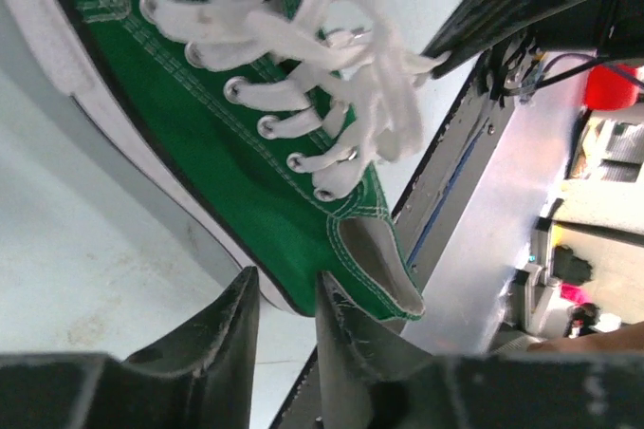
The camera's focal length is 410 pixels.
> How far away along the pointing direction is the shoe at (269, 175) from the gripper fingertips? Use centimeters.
3.8 centimeters
